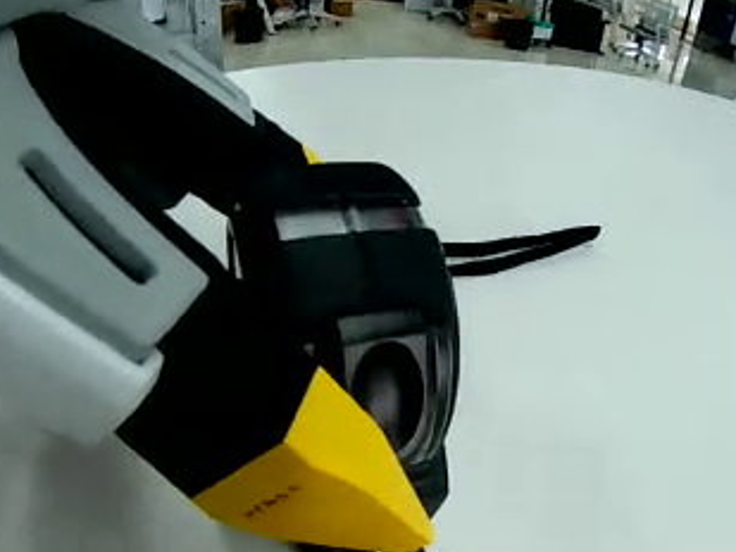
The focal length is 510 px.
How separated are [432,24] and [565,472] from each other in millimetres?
5016

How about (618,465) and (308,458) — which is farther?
(618,465)

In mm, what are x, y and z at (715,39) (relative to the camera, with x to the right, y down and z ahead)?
(3864, -2963, 4302)

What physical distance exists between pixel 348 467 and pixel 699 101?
0.834 metres

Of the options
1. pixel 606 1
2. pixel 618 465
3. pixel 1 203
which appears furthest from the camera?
pixel 606 1

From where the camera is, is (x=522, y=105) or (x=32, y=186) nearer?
(x=32, y=186)

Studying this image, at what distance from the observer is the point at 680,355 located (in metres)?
0.190

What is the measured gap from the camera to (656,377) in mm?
179

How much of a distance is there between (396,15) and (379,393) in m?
5.388

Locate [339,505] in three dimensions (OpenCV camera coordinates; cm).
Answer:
(-0.5, 3.8, 7.8)

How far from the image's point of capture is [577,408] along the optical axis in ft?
0.543

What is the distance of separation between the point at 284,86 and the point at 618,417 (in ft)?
1.245

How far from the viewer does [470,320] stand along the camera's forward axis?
0.198 meters

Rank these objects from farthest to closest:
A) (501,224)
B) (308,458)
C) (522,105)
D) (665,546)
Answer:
(522,105), (501,224), (665,546), (308,458)

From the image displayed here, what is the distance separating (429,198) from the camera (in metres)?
0.273

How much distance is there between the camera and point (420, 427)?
10.0 cm

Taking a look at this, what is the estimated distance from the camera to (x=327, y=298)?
9.2cm

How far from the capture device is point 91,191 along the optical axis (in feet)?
0.213

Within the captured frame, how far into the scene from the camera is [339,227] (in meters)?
0.101

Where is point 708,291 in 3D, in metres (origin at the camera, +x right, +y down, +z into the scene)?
(0.185, 0.000, 0.231)

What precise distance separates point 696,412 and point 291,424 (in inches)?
6.82

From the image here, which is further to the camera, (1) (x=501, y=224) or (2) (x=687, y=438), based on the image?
(1) (x=501, y=224)

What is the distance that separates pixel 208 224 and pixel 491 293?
142mm
